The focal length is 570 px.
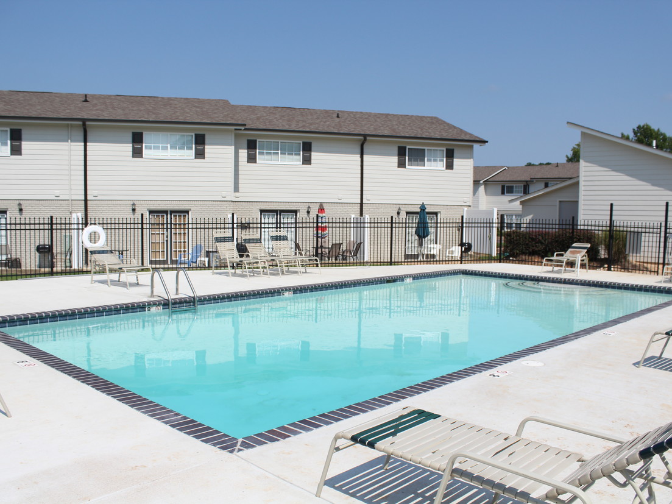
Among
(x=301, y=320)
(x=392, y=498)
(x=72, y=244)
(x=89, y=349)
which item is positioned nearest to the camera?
(x=392, y=498)

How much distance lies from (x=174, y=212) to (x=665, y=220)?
15585 mm

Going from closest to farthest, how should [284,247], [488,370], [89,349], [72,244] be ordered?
[488,370] → [89,349] → [284,247] → [72,244]

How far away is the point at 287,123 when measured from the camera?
22.0 metres

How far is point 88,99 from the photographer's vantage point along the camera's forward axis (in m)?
21.3

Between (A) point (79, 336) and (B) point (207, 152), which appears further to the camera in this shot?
(B) point (207, 152)

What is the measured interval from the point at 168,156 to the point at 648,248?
17978mm

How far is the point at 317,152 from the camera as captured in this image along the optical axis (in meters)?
22.0

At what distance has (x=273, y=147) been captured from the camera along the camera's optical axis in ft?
70.8

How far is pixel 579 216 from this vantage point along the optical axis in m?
23.4

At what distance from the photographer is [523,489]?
8.84 ft

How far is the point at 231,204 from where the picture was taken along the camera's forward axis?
20.5 metres

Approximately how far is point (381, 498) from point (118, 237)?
58.0 feet

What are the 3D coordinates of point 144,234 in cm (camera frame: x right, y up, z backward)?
(-666, 61, -1956)

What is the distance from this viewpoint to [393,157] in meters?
23.1

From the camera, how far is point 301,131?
69.7ft

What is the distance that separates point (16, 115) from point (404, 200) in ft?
46.9

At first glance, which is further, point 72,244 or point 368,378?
point 72,244

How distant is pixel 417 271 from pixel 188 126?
9366 mm

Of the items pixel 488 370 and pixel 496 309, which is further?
pixel 496 309

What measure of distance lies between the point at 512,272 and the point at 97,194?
546 inches

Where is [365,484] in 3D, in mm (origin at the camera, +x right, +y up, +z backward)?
(188, -1463, -3571)

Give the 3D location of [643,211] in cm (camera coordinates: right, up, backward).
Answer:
(1164, 152, -2157)
